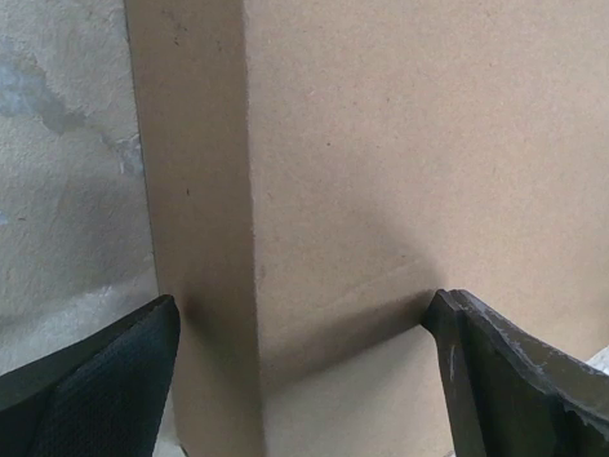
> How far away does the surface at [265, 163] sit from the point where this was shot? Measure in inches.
4.3 in
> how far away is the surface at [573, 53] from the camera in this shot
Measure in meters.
0.158 m
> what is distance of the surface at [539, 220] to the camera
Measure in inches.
6.8 in
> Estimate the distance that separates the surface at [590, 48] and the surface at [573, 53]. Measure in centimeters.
0.9 cm
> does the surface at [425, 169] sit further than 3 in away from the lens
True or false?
true
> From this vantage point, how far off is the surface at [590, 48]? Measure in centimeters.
16.2 cm
